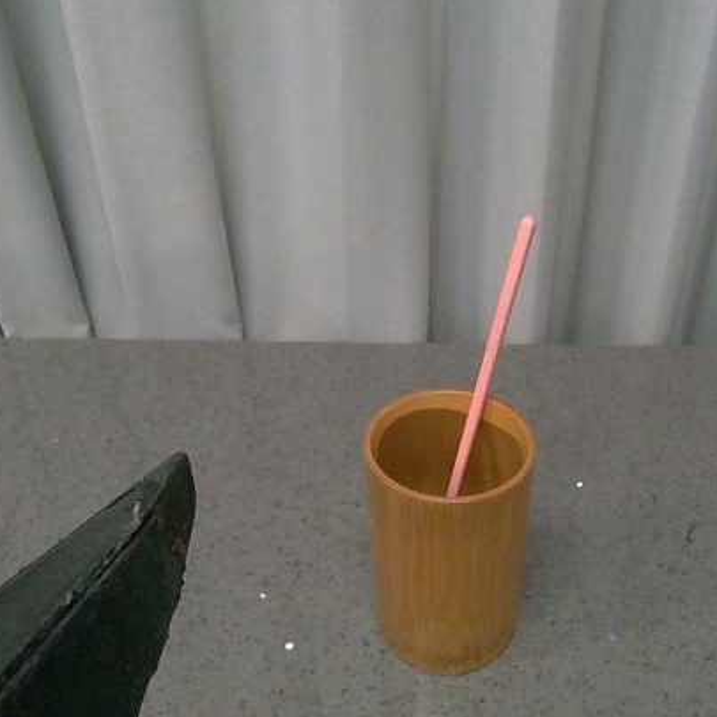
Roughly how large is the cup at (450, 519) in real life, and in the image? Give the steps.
Real size ≈ 14.9 cm
Endpoints: (450, 390), (450, 673)
Size in the image = 673 - 390 = 283 px
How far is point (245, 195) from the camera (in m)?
0.606
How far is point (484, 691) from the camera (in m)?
0.364
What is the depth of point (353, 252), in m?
0.599
